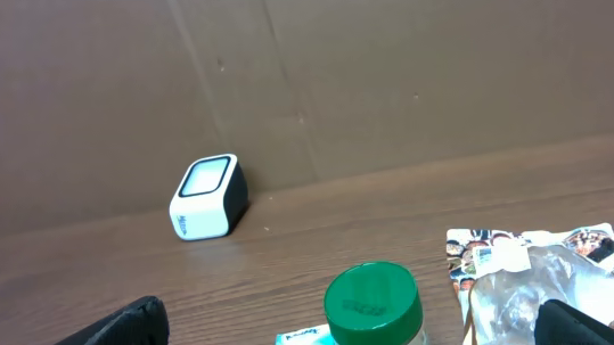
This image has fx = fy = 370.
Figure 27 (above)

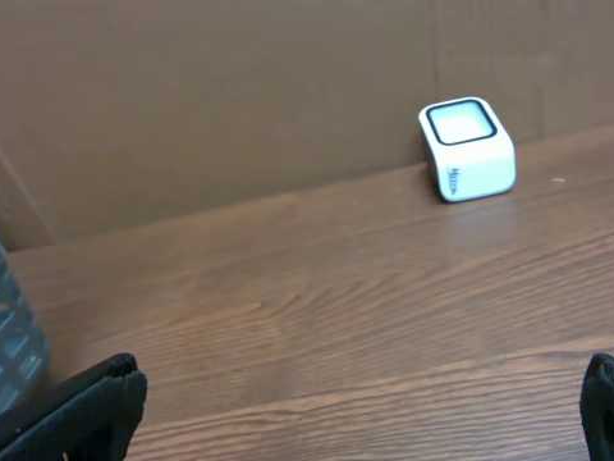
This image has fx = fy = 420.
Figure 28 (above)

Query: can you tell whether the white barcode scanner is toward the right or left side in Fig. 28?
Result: right
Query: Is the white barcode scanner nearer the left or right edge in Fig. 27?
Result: left
